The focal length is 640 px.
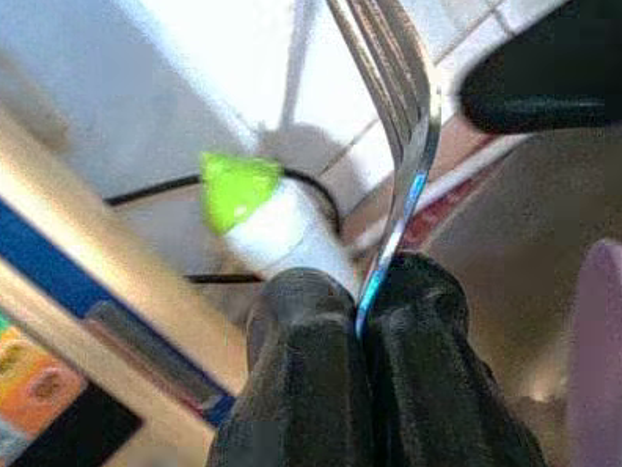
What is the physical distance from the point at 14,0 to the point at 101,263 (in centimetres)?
20.4

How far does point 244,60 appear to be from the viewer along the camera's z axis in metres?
0.413

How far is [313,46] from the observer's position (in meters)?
0.426

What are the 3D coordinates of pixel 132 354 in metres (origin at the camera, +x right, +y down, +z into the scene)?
(-0.074, 0.051, 0.260)

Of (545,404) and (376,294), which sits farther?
(545,404)

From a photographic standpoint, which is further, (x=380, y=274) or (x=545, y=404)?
(x=545, y=404)

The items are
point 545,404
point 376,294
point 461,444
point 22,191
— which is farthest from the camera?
point 545,404

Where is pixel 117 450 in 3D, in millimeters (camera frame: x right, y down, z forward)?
(-83, 93, 264)

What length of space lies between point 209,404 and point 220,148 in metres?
0.193

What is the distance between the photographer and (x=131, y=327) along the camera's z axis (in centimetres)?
25.8

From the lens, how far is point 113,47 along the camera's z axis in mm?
388

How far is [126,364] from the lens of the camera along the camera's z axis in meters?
0.260

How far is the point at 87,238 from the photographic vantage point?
9.90 inches

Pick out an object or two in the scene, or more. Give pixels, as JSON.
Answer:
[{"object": "metal fork", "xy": [390, 68]}]

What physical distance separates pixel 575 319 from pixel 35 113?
344 millimetres

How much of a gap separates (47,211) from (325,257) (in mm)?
150

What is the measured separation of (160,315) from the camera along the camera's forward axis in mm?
265

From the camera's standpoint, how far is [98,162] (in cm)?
39.3
